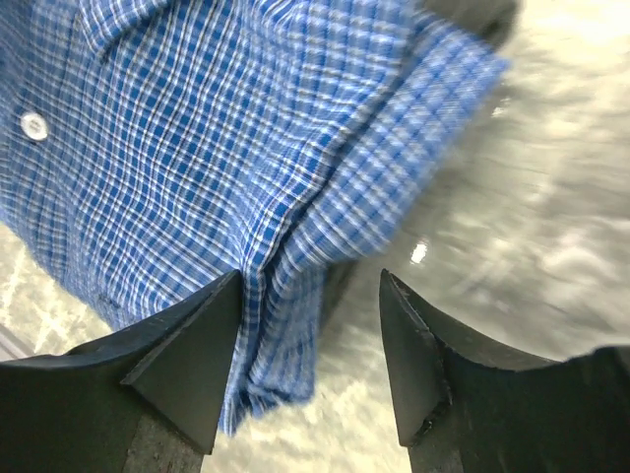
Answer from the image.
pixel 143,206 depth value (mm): 167
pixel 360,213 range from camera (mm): 133
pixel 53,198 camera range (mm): 186
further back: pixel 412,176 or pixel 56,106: pixel 56,106
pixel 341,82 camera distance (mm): 127
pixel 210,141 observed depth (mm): 157
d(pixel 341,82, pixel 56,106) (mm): 137
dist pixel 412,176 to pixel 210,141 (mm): 82
